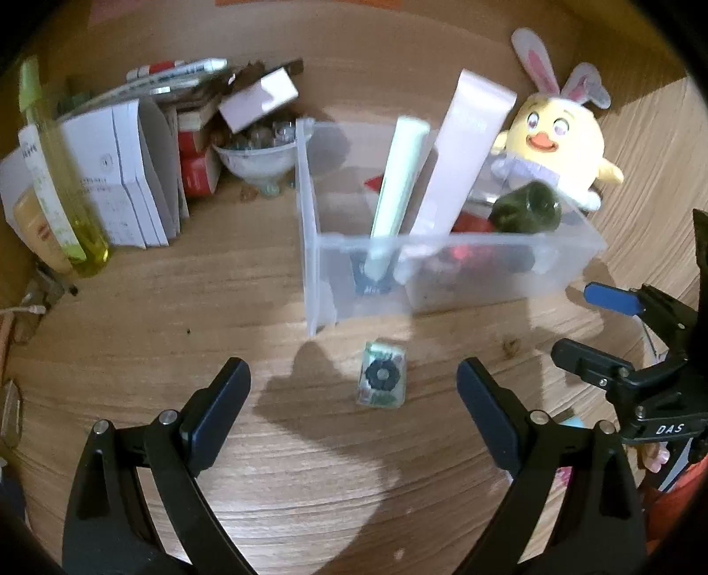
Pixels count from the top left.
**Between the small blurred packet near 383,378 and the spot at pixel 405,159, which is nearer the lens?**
spot at pixel 405,159

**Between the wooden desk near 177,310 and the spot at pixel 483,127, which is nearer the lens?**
spot at pixel 483,127

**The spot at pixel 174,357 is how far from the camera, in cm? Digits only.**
14.3

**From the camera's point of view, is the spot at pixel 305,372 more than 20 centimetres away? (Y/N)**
N.

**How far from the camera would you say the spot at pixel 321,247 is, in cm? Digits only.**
10.9

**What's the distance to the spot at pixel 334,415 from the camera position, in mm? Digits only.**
139

